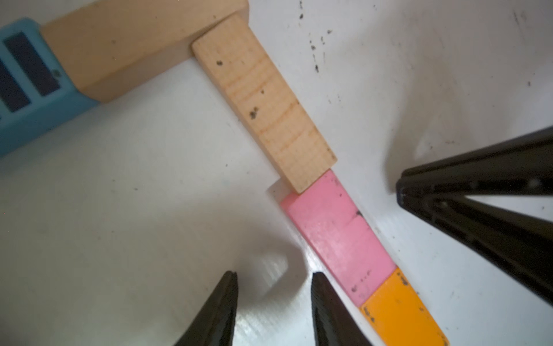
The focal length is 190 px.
camera depth of the pink block at (337, 236)	91 millimetres.
camera-to-pixel (184, 82) distance	85 millimetres.
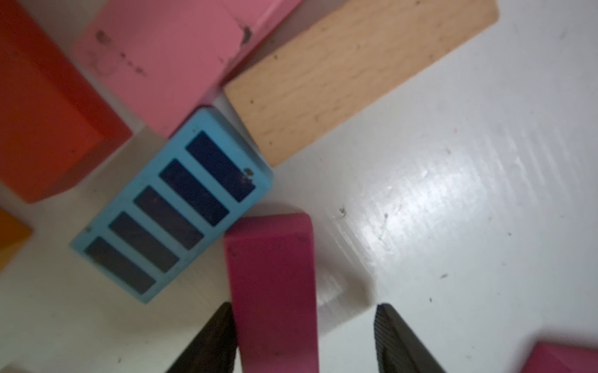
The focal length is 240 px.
camera depth of the striped block at (173, 203)	71 millimetres.
camera-to-magenta block at (271, 292) distance	79 millimetres.
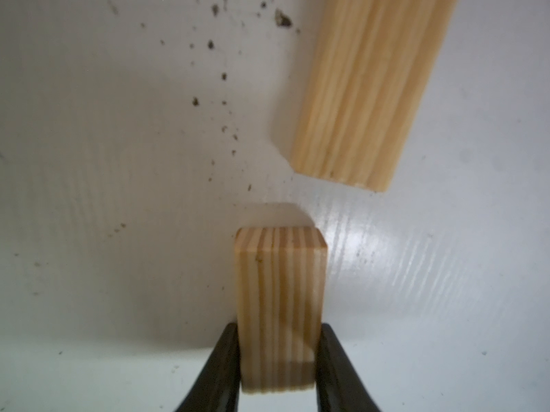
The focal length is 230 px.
camera depth of the grainy rectangular wooden block at (281, 278)	73 millimetres.
camera-to-pixel (466, 300) distance	102 millimetres.
